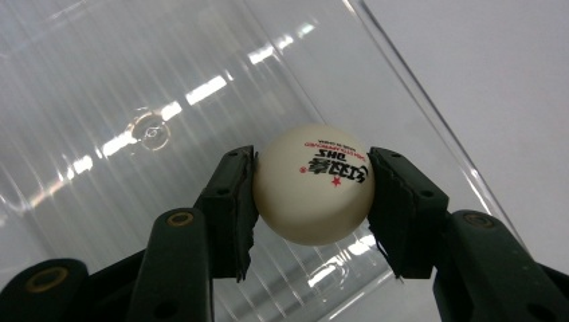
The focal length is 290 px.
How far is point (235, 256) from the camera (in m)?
0.078
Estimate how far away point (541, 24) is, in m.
0.167
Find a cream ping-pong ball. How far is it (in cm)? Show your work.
Position in the image: (313, 177)
Endpoints: (254, 185), (373, 185)
Size in the image = 373 − 254 = 119 px
Real size ≈ 3.8 cm
Depth = focal length × real size / size in the image = 290 × 3.8 / 119 = 9.3 cm
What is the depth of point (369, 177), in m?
0.093
